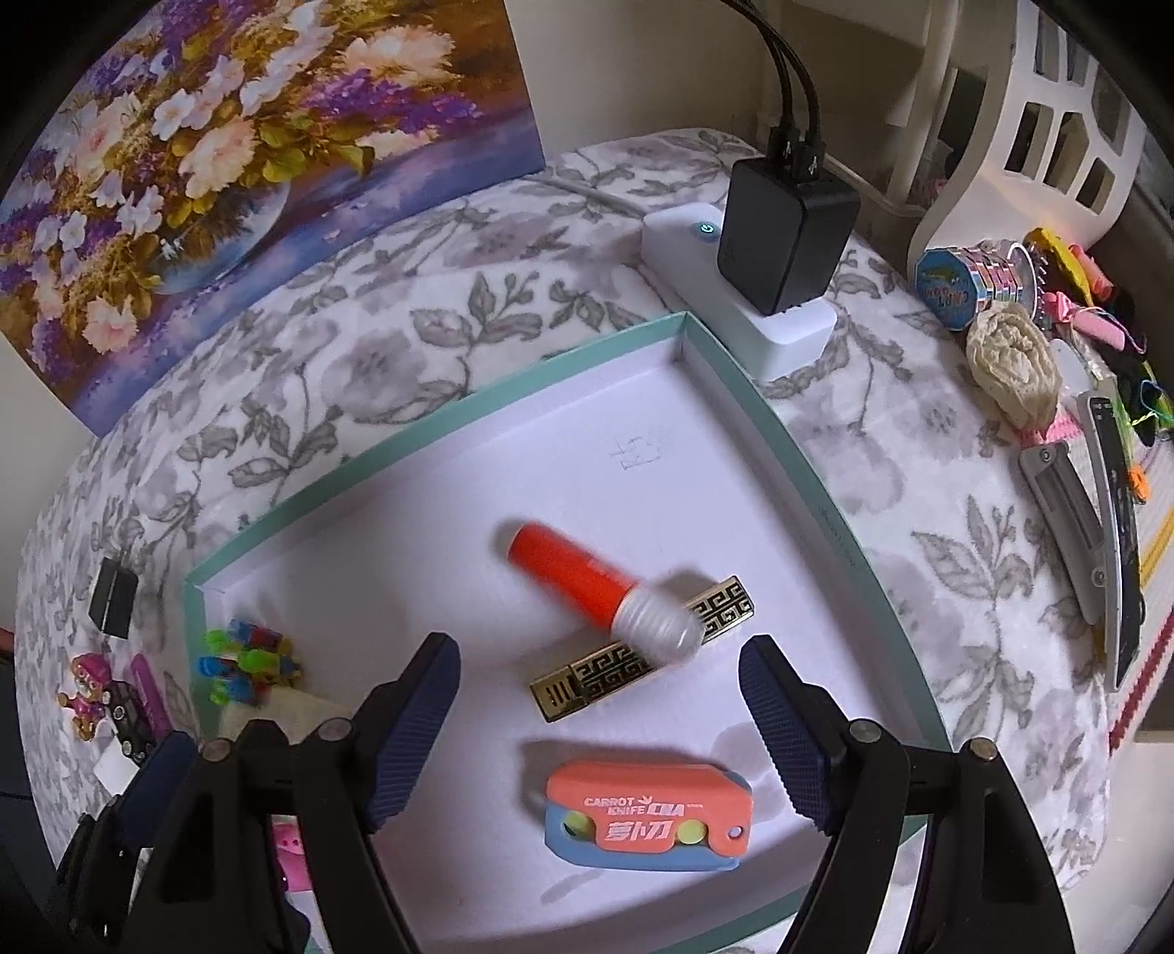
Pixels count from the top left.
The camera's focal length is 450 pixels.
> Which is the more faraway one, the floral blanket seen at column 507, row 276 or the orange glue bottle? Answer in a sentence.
Of the floral blanket seen at column 507, row 276 and the orange glue bottle, the more distant from the viewpoint is the floral blanket.
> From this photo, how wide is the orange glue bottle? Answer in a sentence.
The span of the orange glue bottle from edge to edge is 20 mm.
